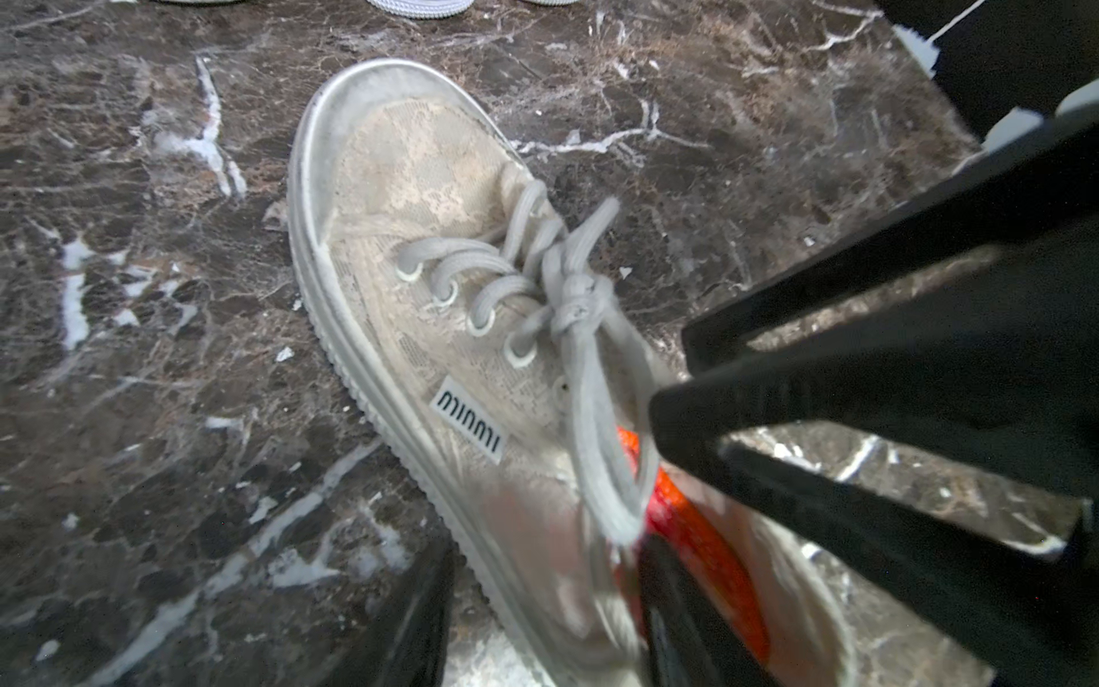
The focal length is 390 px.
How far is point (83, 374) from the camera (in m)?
0.13
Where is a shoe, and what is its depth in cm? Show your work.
Pixel: (452, 390)
Endpoints: (339, 74), (638, 536)
Size in pixels = sqrt((638 - 339)^2 + (536 - 74)^2) = 550 px
True size ≈ 16.2 cm
Depth = focal length * true size / size in pixels = 390 * 16.2 / 550 = 11.5 cm
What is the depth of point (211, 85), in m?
0.17
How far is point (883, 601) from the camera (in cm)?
19.1
